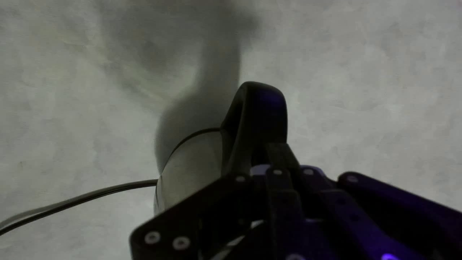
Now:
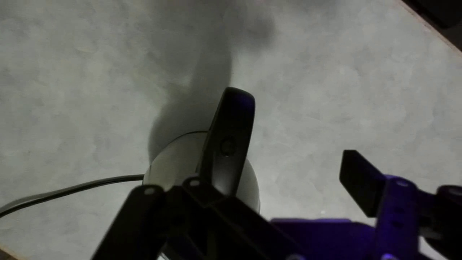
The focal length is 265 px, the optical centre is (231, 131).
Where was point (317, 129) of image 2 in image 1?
[341, 118]
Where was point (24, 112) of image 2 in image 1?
[10, 119]
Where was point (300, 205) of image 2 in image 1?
hidden
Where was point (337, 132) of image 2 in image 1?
[363, 120]
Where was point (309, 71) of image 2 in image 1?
[331, 54]
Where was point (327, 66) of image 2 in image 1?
[351, 47]
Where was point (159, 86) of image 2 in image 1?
[162, 80]
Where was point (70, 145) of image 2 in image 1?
[67, 152]
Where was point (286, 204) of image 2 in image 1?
hidden
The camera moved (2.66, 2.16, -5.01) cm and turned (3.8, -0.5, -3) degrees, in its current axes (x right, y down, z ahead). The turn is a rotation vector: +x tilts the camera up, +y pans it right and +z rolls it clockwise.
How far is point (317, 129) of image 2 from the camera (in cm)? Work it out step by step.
In image 1: (341, 118)
Lens distortion: small
With the camera's turn undone = (341, 118) rotated by (-3.8, 0.5, 3) degrees = (344, 141)
Disparity in x = 344 − 317 = 27 px
Pixels from centre = 344 − 231 = 113 px
Depth = (focal length × move right − pixels from centre × move ahead) ÷ disparity = (265 × 2.66 − 113 × (-5.01)) ÷ 27 = (704.9 − (-566.13)) ÷ 27 = 1271.03 ÷ 27 = 47.1 cm
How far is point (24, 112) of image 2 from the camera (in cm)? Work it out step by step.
In image 1: (10, 119)
Lens distortion: small
With the camera's turn undone = (10, 119) rotated by (-3.8, 0.5, 3) degrees = (15, 125)
Disparity in y = 125 − 112 = 13 px
Pixels from centre = 125 − 131 = -6 px
Depth = (focal length × move down − pixels from centre × move ahead) ÷ disparity = (265 × 2.16 − (-6) × (-5.01)) ÷ 13 = (572.4 − 30.06) ÷ 13 = 542.34 ÷ 13 = 41.7 cm
